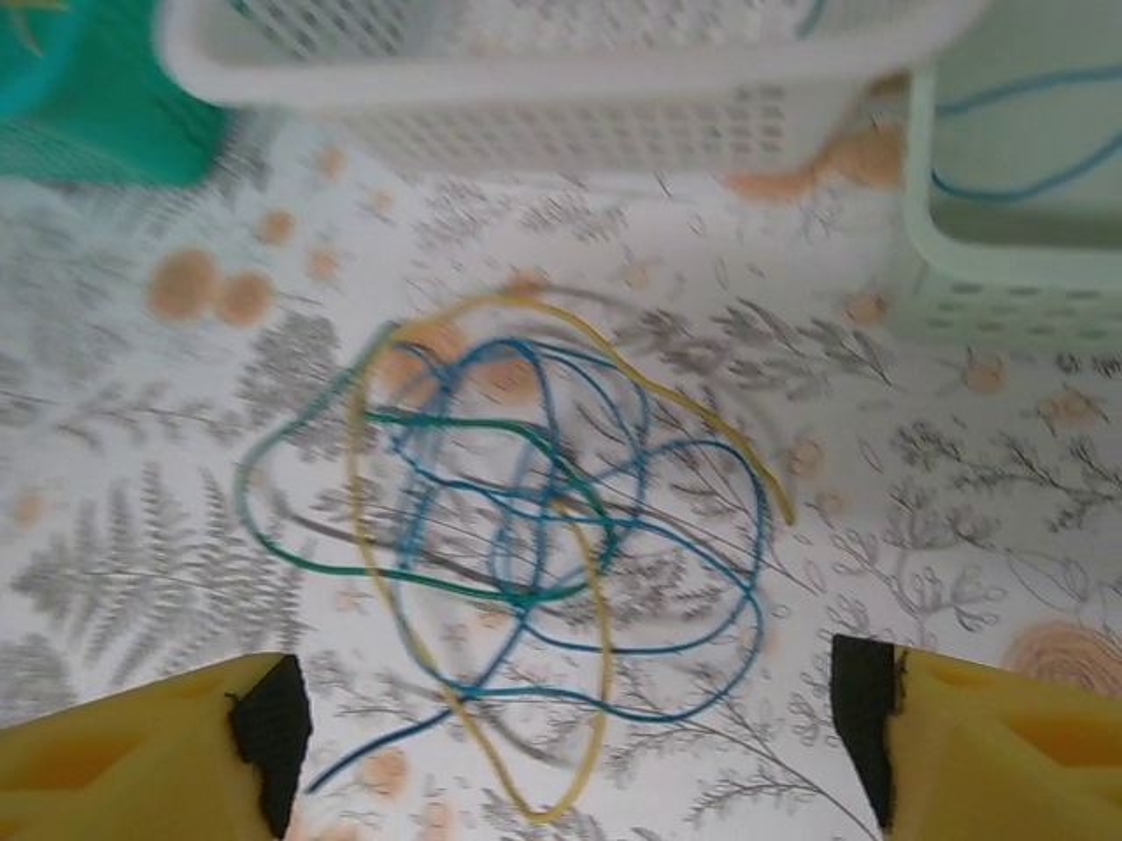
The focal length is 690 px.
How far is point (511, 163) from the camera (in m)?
0.291
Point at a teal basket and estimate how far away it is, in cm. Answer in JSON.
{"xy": [92, 109], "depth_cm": 27.5}
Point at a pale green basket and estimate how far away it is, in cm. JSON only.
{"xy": [1000, 275], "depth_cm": 17.1}
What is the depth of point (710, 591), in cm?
24.5
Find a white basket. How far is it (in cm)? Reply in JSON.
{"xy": [453, 86], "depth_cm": 19.9}
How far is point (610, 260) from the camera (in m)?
0.290
